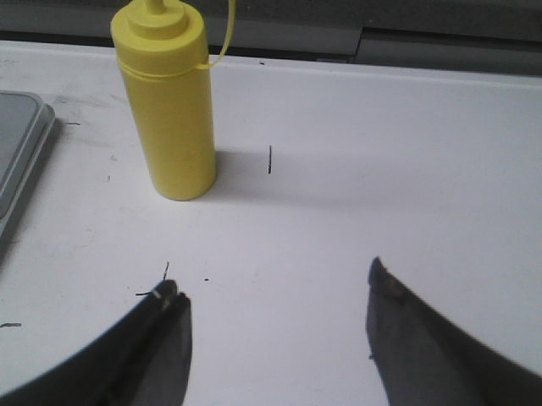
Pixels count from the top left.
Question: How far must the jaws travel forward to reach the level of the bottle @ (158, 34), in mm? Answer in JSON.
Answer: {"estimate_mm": 181}

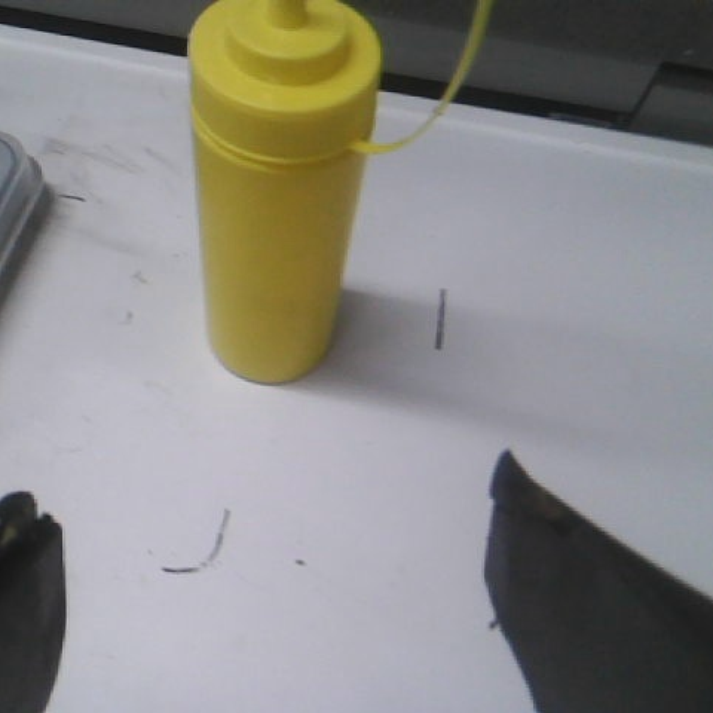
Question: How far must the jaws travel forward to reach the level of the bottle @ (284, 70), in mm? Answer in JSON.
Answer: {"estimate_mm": 128}

